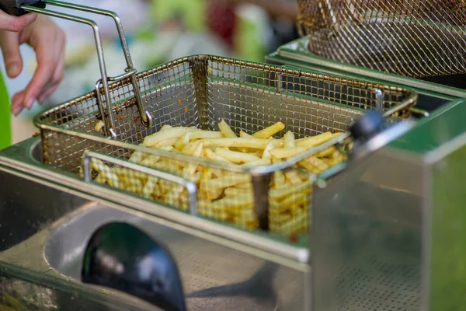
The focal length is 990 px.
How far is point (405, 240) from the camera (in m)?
0.662
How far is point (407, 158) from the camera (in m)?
0.637
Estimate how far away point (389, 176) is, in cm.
64.9
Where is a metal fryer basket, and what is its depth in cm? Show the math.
Pixel: (206, 109)
Opposite edges: (42, 137), (415, 103)
Size in the image = √((415 - 42)² + (137 - 103)²) = 375 px
Actual size ≈ 31.0 cm
Depth = focal length · actual size / size in the image = 990 · 31.0 / 375 = 81.8 cm
